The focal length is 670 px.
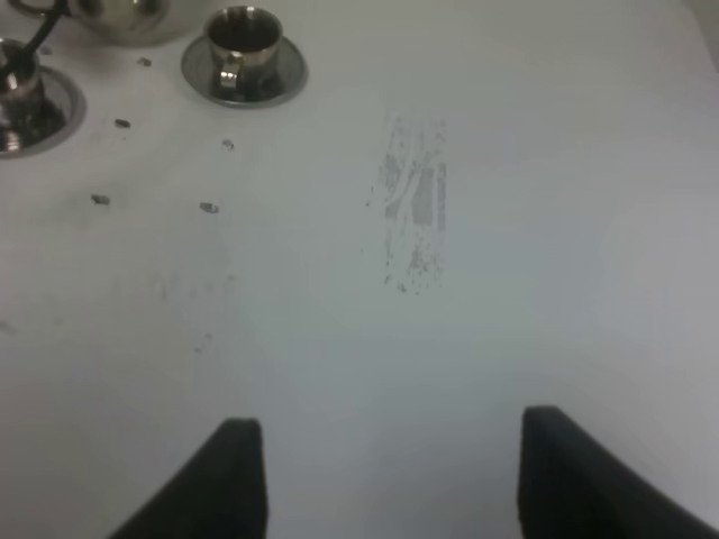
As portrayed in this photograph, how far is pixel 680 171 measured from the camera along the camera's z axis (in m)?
0.551

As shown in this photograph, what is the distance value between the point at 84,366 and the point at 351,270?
177 mm

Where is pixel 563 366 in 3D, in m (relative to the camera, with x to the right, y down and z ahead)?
(0.131, 0.059, 0.431)

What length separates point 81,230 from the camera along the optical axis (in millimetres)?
460

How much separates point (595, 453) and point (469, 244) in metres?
0.396

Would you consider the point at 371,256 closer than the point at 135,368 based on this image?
No

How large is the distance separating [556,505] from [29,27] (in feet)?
1.996

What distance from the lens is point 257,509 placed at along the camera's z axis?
11.2cm

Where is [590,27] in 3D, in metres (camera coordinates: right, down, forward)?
(0.226, -0.239, 0.664)

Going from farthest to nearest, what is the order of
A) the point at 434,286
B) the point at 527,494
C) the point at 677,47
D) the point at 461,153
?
the point at 677,47, the point at 461,153, the point at 434,286, the point at 527,494

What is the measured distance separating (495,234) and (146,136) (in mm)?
274

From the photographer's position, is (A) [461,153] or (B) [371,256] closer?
(B) [371,256]

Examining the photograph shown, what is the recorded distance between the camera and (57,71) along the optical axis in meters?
0.547

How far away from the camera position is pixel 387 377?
415 mm

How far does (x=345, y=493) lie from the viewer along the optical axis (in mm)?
371

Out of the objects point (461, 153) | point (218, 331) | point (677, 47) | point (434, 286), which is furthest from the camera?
point (677, 47)

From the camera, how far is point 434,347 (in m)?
0.431

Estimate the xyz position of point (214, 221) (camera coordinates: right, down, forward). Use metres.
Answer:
(-0.101, -0.037, 0.476)

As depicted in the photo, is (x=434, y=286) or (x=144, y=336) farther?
(x=434, y=286)

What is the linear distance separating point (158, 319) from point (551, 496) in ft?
1.176

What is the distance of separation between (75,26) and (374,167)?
0.965 ft

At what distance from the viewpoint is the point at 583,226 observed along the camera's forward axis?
19.91 inches

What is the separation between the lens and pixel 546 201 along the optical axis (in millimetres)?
517
